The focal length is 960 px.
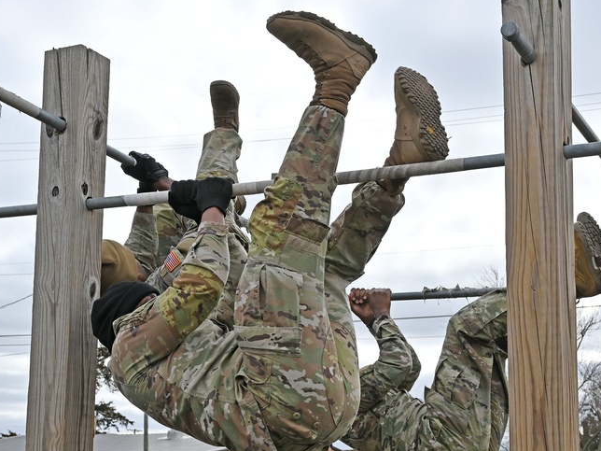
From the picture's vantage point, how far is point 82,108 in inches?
135

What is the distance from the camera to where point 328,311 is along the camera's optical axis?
3.51m

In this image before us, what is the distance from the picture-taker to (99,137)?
3483 millimetres

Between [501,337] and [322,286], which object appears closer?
[322,286]

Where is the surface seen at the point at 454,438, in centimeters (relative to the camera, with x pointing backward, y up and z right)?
(-427, -96, 69)

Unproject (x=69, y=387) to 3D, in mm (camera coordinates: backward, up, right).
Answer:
(-3232, -544, -773)

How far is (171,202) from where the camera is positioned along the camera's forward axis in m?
3.28

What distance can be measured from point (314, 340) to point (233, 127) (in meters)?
1.23

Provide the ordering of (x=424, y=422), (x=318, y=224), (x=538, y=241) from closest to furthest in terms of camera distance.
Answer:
(x=538, y=241), (x=318, y=224), (x=424, y=422)

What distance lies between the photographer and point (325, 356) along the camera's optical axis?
9.90 feet

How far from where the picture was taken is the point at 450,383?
14.3 ft

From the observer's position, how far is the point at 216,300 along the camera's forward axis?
3.14m

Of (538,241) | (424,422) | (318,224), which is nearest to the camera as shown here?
(538,241)

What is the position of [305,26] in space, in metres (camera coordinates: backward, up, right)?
(-3.04, 0.62, 0.02)

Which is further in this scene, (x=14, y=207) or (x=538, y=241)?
(x=14, y=207)

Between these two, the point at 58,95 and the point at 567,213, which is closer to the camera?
the point at 567,213

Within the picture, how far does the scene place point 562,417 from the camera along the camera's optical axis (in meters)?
2.44

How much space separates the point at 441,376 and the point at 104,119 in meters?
1.95

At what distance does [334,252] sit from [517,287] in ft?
4.49

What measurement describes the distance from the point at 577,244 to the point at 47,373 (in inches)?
87.0

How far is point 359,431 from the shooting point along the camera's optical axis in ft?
14.5

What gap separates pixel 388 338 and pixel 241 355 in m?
1.48

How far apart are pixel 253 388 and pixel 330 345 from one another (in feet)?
0.92
